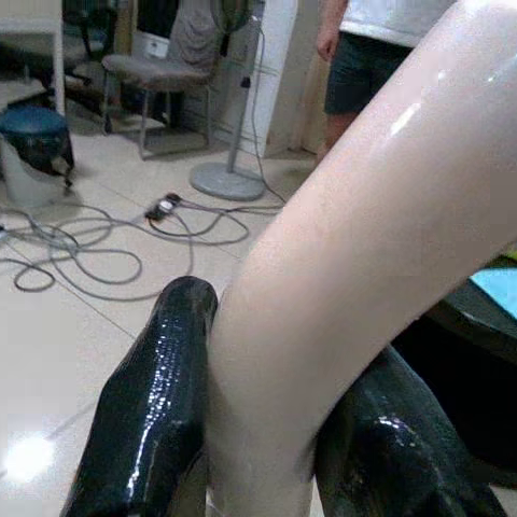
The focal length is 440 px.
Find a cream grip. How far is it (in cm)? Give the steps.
Pixel: (376, 269)
Edges: (302, 187), (438, 299)
Span in the image = √((438 − 302)² + (299 − 187)²) = 176 px
Real span ≈ 2.4 cm
Distance = focal length × real span ÷ span in the image = 440 × 2.4 ÷ 176 = 6.0 cm
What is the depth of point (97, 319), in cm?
107.5
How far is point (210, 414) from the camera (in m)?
0.068
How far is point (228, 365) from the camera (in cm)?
6.5
